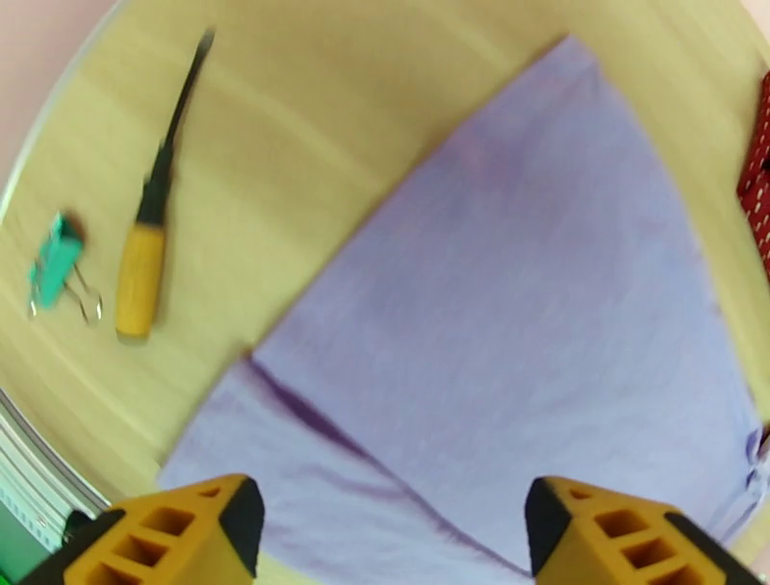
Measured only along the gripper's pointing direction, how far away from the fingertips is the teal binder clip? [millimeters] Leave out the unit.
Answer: 93
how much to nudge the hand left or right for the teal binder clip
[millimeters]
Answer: left by 177
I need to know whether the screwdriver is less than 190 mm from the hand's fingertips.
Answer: yep
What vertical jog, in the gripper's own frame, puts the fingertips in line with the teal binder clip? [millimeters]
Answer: up by 36
